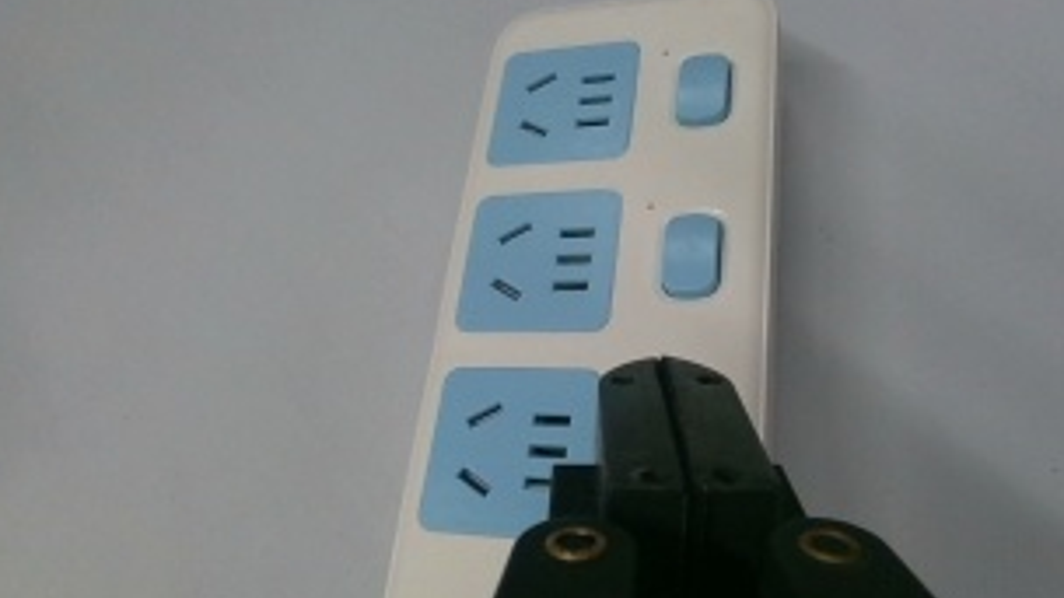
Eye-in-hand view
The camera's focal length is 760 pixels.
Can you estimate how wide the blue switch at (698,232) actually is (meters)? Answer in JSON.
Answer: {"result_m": 0.011}
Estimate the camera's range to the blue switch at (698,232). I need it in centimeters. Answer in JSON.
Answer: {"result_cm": 15.5}
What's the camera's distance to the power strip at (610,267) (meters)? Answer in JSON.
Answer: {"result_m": 0.159}
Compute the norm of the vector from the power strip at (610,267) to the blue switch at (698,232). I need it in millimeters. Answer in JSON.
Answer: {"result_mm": 19}
